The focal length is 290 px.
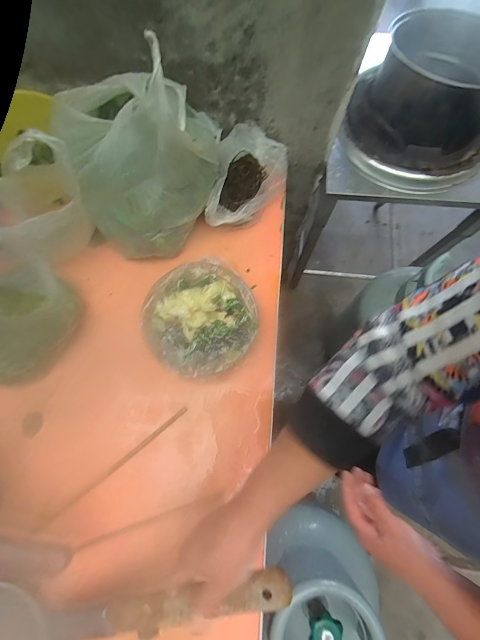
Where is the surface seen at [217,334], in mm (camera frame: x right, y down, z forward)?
(-38, 24, 479)

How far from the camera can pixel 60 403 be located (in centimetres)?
49.4

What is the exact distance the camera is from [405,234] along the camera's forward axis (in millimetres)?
1431

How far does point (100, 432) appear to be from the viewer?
19.47 inches

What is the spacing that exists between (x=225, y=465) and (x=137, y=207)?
45.1cm

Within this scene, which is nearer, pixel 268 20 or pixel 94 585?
pixel 94 585

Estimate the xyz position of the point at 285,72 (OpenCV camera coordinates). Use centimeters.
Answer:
(7.9, -43.4, 50.5)

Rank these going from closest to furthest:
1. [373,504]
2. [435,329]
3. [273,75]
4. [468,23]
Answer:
[435,329]
[373,504]
[273,75]
[468,23]

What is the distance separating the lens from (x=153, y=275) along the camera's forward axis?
58.3 centimetres

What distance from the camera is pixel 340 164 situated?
70.8 cm

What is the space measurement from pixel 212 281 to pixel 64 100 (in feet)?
1.136

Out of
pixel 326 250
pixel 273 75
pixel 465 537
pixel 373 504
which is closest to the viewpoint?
pixel 373 504

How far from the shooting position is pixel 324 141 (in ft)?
2.085

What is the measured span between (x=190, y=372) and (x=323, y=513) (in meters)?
0.520

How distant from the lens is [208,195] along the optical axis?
51.6 centimetres

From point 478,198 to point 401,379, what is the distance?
68.3 centimetres

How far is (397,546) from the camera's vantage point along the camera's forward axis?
34.0cm

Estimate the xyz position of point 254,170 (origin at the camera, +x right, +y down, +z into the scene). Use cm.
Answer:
(3.1, -31.3, 60.4)

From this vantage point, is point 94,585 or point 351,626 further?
point 351,626

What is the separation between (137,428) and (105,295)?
0.256 meters

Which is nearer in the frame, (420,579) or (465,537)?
(420,579)

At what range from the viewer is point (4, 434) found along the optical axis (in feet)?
1.489

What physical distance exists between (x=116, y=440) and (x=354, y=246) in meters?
1.508
